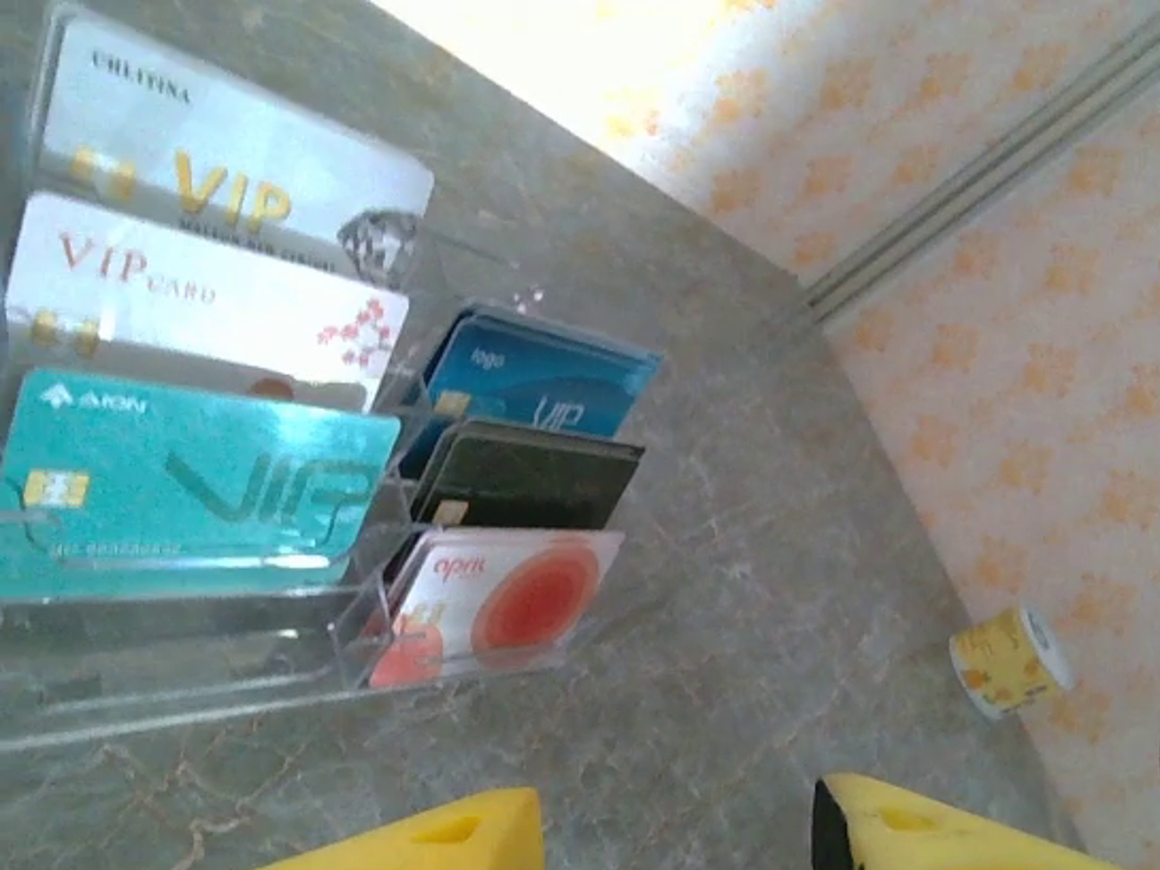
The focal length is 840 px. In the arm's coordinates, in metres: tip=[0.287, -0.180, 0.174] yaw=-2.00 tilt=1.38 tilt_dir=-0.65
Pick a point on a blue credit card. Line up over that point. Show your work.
Blue credit card: pixel (143, 488)
Going straight down, the gripper lands: below the image
Error right in the image ~ -0.059 m
Error up in the image ~ 0.094 m
Image right, in the arm's axes = (cos(yaw), sin(yaw)) = (cos(-2.00), sin(-2.00)) = (-0.416, -0.909)
Image up, in the arm's axes = (-sin(yaw), cos(yaw)) = (0.909, -0.416)
Move = error right * image right + error up * image up = -0.059 * (-0.416, -0.909) + 0.094 * (0.909, -0.416) = (0.110, 0.015) m
Target = tip + move = (0.287, -0.180) + (0.110, 0.015) = (0.397, -0.165) m
Length of the move = sqrt(0.110**2 + 0.015**2) = 0.111 m
Lined up before the move (within 0.02 m)? 0.111 >= 0.02, so no
